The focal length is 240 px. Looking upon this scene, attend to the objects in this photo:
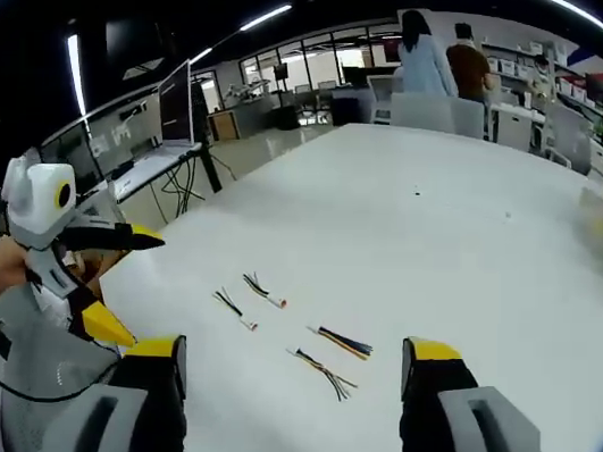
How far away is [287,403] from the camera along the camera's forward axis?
7.62 inches

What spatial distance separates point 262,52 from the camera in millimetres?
4826

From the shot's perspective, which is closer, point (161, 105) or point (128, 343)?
point (128, 343)

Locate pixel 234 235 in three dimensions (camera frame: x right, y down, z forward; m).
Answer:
(-0.132, 0.019, 0.461)

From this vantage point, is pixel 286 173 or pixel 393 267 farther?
pixel 286 173

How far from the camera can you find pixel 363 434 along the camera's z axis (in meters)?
0.153

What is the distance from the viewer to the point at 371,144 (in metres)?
0.777

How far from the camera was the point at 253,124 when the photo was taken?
4.543 m

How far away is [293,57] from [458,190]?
5754mm

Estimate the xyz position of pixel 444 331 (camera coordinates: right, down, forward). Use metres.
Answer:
(0.169, 0.119, 0.223)

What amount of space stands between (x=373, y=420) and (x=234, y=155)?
3.887m

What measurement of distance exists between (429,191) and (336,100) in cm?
425.0

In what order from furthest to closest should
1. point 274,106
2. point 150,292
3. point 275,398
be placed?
point 274,106 → point 150,292 → point 275,398

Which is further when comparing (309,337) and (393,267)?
(393,267)

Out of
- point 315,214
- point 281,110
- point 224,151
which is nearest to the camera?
point 315,214

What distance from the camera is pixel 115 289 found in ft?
1.258

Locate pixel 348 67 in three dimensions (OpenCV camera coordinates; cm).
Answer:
(94.5, -310.1, 387.5)

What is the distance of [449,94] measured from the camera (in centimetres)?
152.5

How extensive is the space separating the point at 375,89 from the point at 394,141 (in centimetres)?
193.0

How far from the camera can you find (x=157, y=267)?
421 millimetres

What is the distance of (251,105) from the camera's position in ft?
14.336

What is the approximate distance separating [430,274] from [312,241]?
0.656ft

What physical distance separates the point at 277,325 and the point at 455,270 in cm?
26.0
